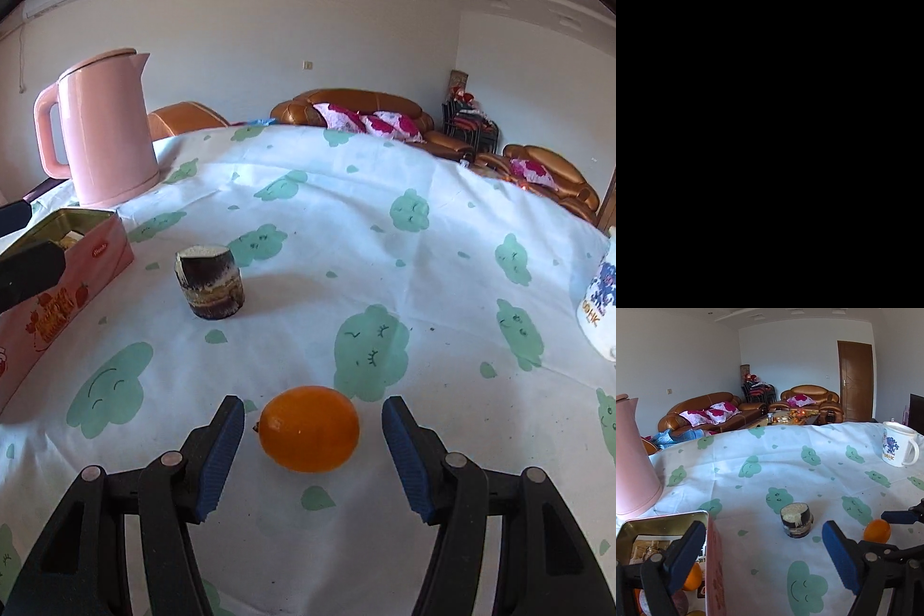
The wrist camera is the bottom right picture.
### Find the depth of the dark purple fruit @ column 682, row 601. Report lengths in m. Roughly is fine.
0.11 m

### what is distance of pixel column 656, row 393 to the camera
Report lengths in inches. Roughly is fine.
82 in

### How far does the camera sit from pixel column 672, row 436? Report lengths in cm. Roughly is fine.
127 cm

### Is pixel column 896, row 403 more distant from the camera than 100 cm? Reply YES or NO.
YES

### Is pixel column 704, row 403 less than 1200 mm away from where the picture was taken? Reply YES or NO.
NO

